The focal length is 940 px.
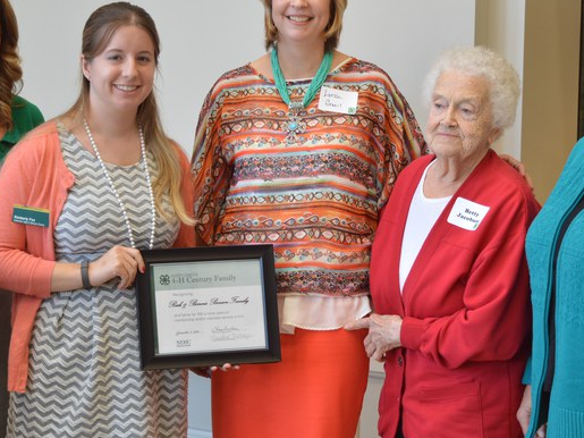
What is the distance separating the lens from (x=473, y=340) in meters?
2.22

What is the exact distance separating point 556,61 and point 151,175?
5.68 ft

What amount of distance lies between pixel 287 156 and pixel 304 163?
0.05 meters

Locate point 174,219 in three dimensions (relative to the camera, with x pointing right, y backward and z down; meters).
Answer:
(-0.31, -2.49, 0.00)

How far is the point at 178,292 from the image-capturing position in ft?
8.01

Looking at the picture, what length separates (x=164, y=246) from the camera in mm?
2510

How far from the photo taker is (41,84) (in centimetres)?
449

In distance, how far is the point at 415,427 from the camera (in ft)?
7.71

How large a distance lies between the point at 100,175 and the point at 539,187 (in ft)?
5.80

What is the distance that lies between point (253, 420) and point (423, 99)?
1.02 metres

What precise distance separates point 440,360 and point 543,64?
5.01 feet

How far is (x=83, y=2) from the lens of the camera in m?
4.35

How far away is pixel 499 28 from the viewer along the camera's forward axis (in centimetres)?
329

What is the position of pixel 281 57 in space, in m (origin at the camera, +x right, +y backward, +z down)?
(-0.03, -2.66, -0.46)

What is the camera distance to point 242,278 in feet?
8.24

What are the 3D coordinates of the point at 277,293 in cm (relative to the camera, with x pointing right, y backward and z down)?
(-4, -258, 20)

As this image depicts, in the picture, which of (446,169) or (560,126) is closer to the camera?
(446,169)

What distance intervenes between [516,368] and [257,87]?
1032 mm

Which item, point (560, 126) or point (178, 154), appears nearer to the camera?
point (178, 154)

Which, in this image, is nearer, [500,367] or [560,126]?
[500,367]

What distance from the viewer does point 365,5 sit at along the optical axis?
344cm
